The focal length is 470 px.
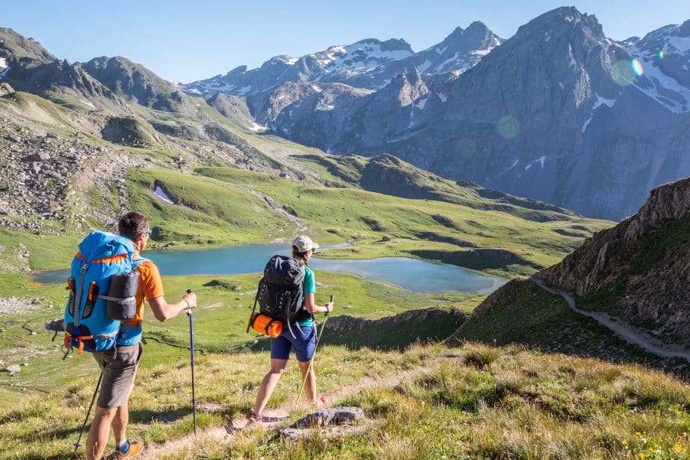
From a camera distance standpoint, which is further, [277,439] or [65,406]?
[65,406]

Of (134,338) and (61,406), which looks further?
(61,406)

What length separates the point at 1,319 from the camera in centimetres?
8261

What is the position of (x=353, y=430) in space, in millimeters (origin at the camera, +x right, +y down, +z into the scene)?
(255, 3917, 9870)

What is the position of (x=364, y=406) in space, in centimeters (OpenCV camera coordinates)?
(58, 419, 1195)

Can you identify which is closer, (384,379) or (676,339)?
(384,379)

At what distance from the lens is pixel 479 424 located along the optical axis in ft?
32.9

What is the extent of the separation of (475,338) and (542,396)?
3100 cm

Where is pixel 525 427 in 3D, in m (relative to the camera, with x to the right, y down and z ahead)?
(3.68, 3.93, 9.52)

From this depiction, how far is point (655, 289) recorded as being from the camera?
31558 mm

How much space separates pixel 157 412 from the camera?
46.2 feet

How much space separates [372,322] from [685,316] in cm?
3634

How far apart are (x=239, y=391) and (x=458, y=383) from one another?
22.2 feet

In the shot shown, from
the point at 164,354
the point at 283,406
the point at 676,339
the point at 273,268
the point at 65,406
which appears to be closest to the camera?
the point at 273,268

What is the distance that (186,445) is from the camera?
31.4ft

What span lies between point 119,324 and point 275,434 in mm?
3671

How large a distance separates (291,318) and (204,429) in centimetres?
319

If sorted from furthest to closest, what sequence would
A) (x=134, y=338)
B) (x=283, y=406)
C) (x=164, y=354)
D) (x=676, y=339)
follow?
1. (x=164, y=354)
2. (x=676, y=339)
3. (x=283, y=406)
4. (x=134, y=338)

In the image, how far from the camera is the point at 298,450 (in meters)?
8.74

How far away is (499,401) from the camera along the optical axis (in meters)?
11.8

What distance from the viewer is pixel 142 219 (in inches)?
384

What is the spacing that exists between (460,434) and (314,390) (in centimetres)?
467

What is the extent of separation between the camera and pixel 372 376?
17.6m
